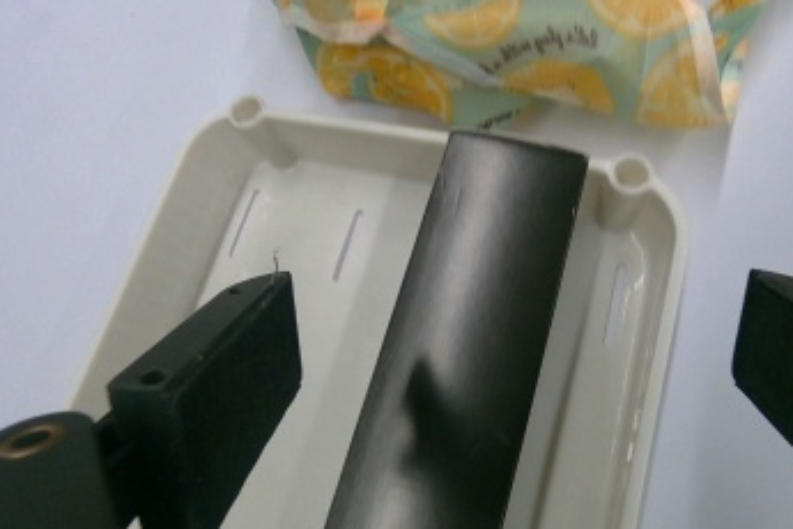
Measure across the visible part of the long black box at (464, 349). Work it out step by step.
Real size: about 4.6 cm
Edges: (388, 330), (539, 368)
Size in pixels = sqrt((539 - 388)^2 + (368 - 330)^2) = 156 px
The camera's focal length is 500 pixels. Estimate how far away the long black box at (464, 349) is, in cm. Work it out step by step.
Depth = focal length * real size / size in pixels = 500 * 4.6 / 156 = 14.7 cm
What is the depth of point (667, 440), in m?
0.187
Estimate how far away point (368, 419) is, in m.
0.143
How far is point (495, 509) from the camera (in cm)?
13.3
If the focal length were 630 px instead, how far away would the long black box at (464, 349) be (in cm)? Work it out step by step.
Depth = focal length * real size / size in pixels = 630 * 4.6 / 156 = 18.6 cm
